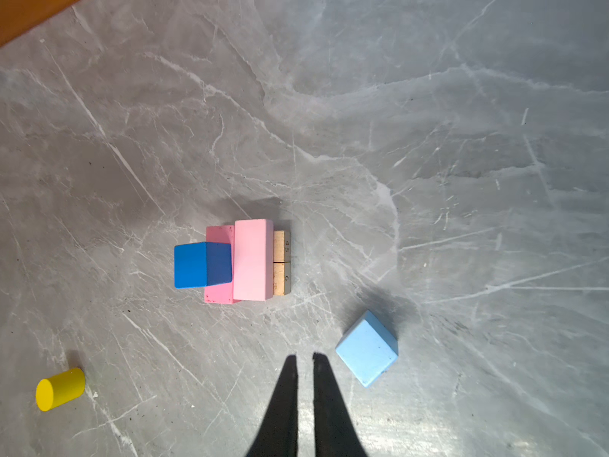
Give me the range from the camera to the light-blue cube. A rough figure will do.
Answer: 169 mm
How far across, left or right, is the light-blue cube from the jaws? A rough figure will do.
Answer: 43 mm to the right
